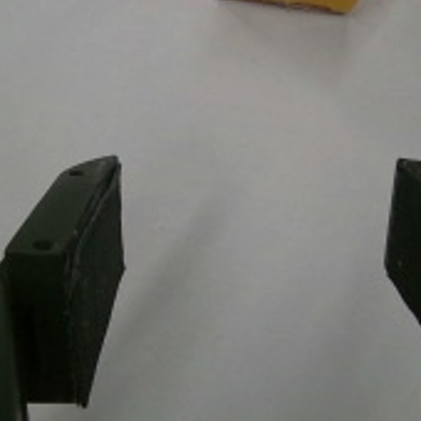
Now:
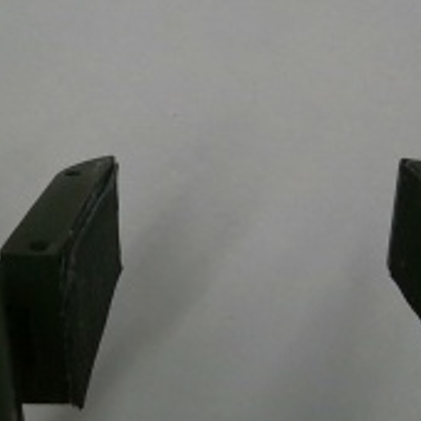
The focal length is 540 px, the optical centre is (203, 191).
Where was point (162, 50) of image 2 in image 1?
[146, 159]
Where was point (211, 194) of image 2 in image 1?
[202, 301]
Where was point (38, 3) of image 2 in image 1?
[24, 123]
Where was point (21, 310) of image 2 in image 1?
on the gripper
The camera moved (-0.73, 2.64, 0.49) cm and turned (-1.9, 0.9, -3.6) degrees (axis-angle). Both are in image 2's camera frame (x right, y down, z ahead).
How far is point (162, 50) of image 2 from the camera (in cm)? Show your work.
Same point in image 1: (146, 159)
Lens distortion: small
With the camera's turn undone = (146, 159) rotated by (1.9, -0.9, 3.6) degrees = (140, 137)
Parallax in y = 137 - 50 = 87 px
Pixels from centre = 137 - 191 = -54 px
Depth = (focal length * move down - pixels from centre * move ahead) / parallax = (540 * 2.64 - (-54) * 0.49) / 87 = (1425.6 - (-26.46)) / 87 = 1452.06 / 87 = 16.7 cm
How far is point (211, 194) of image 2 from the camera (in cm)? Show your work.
Same point in image 1: (202, 301)
Lens distortion: small
With the camera's turn undone = (202, 301) rotated by (1.9, -0.9, 3.6) degrees = (187, 282)
Parallax in y = 282 - 194 = 88 px
Pixels from centre = 282 - 191 = 91 px
Depth = (focal length * move down - pixels from centre * move ahead) / parallax = (540 * 2.64 - 91 * 0.49) / 88 = (1425.6 - 44.59) / 88 = 1381.01 / 88 = 15.7 cm
